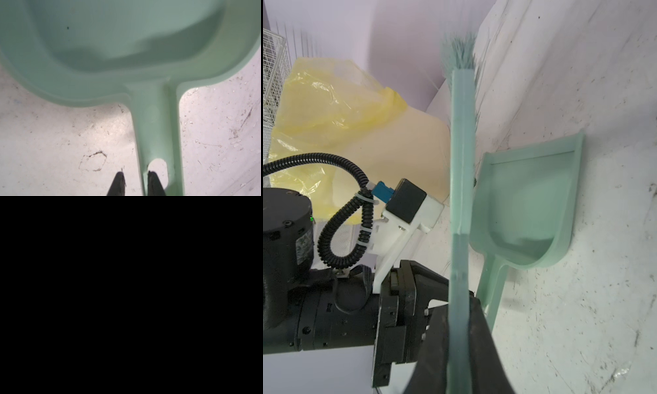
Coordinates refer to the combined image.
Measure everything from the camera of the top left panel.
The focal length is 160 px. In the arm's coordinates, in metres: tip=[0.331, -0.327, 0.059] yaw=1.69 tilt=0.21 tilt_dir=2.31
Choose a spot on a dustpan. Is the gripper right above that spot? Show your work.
Dustpan: at (124, 16)
Going straight down, the gripper lands at: (128, 139)
Gap right in the image ~ 0.000 m
Gap up in the image ~ 0.089 m
Image right, in the arm's axes = (cos(yaw), sin(yaw)) = (cos(1.69), sin(1.69)) = (-0.119, 0.993)
Image up, in the arm's axes = (-sin(yaw), cos(yaw)) = (-0.993, -0.119)
Move = gap right * image right + gap up * image up = 0.000 * (-0.119, 0.993) + 0.089 * (-0.993, -0.119) = (-0.088, -0.011) m
Target = tip + move = (0.331, -0.327) + (-0.088, -0.011) = (0.243, -0.338) m
Distance to move = sqrt((-0.088)**2 + (-0.011)**2) = 0.089 m
Lined up (within 0.02 m)? 0.089 >= 0.02, so no
